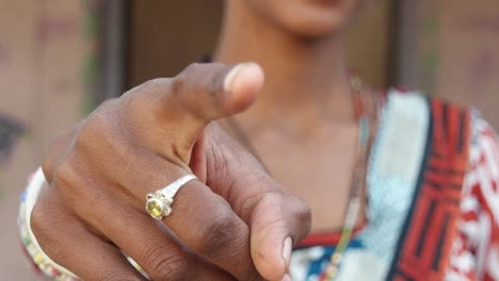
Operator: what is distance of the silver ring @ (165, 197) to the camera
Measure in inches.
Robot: Approximately 14.7 inches.
